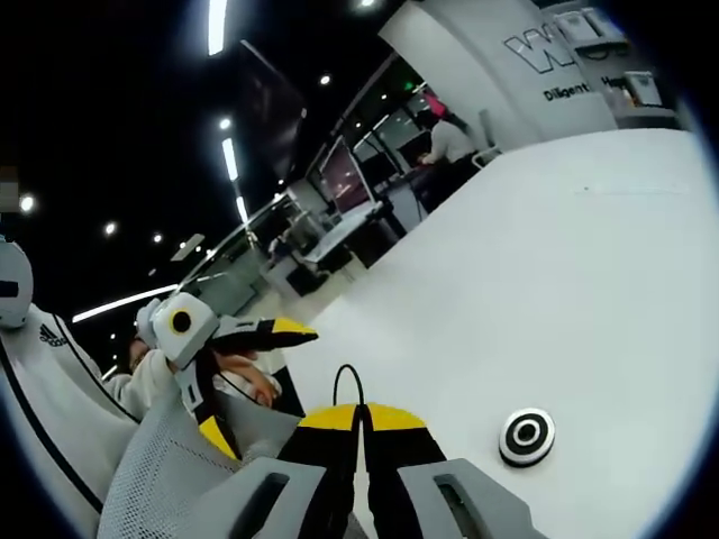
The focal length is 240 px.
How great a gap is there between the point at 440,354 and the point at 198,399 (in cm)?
25.7

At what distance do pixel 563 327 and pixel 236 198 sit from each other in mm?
5110

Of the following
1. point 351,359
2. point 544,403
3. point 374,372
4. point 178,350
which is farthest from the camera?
point 351,359

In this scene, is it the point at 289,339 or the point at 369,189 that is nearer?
the point at 289,339

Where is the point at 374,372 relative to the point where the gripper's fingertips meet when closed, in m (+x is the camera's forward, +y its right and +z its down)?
(0.165, 0.011, 0.049)

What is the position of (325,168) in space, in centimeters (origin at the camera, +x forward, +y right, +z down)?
(83.8, -14.5, -45.4)

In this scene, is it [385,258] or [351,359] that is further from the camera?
[385,258]

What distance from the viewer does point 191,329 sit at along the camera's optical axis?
20.2 cm

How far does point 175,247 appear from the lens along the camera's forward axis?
3633mm

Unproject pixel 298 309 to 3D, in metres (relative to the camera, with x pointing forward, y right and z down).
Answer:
(3.523, -0.980, 0.359)

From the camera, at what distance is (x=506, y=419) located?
0.463 feet

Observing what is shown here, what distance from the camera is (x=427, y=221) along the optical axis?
0.65 m

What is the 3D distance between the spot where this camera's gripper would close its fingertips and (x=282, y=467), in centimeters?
8.2

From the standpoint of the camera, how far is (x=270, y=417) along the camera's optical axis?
266 millimetres

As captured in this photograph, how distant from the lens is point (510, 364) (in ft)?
0.59

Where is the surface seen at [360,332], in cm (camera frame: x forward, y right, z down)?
(39.2, -0.4, 7.9)

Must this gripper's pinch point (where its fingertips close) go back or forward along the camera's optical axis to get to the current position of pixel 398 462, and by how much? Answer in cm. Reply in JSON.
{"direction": "back", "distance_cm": 6.8}

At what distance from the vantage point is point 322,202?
185.87 inches

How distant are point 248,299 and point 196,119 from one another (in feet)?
12.36

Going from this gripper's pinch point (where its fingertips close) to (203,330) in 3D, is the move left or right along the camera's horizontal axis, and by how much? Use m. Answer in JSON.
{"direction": "left", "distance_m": 0.177}

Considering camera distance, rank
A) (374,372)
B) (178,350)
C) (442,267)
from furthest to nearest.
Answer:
(442,267) > (374,372) > (178,350)

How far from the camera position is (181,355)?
0.19m

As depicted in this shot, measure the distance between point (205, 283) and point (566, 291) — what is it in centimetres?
555.1

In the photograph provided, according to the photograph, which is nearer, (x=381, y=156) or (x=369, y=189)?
(x=369, y=189)

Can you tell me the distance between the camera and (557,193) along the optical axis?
32.4 centimetres

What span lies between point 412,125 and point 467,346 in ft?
13.05

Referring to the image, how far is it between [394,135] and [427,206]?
231.6cm
